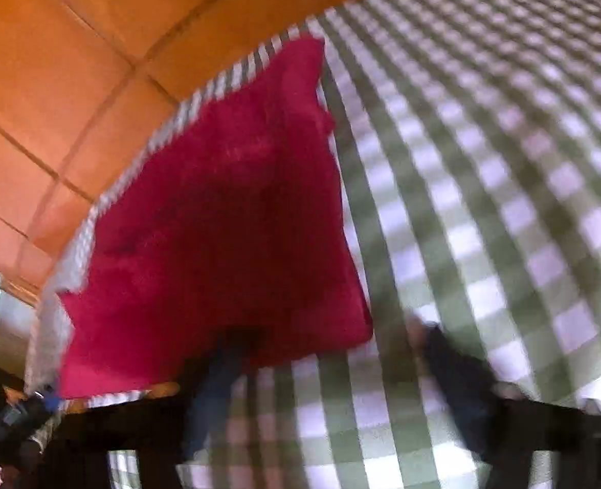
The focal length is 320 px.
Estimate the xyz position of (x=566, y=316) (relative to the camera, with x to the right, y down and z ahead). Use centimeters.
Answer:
(11.3, 3.0, 9.4)

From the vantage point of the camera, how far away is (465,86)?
190mm

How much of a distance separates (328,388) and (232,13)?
1.772 feet

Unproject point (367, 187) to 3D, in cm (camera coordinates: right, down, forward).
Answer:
(4.3, -3.7, 19.5)

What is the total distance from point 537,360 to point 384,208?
122 mm

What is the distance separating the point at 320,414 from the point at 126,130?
2.127ft

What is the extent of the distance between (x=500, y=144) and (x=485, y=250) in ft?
0.245

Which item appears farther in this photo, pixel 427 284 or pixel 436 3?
pixel 436 3

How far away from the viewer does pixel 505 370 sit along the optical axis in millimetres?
102

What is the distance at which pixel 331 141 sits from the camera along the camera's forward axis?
9.13 inches

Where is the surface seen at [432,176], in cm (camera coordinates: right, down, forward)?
(7.9, -4.2, 17.2)

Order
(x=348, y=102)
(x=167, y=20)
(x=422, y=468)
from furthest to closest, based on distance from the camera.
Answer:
1. (x=167, y=20)
2. (x=348, y=102)
3. (x=422, y=468)

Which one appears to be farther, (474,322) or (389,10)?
(389,10)

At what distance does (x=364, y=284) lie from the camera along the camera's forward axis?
16.5 cm

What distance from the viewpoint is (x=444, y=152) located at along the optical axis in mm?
175

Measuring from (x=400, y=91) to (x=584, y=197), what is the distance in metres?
0.167

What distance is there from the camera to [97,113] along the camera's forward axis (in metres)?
0.501

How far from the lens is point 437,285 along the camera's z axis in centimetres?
14.1

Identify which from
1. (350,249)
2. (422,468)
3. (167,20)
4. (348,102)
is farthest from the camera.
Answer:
(167,20)

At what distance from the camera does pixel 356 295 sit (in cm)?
15.7

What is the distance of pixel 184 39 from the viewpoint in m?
0.425

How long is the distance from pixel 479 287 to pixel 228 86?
17.99 inches

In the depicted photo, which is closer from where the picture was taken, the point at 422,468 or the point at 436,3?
the point at 422,468
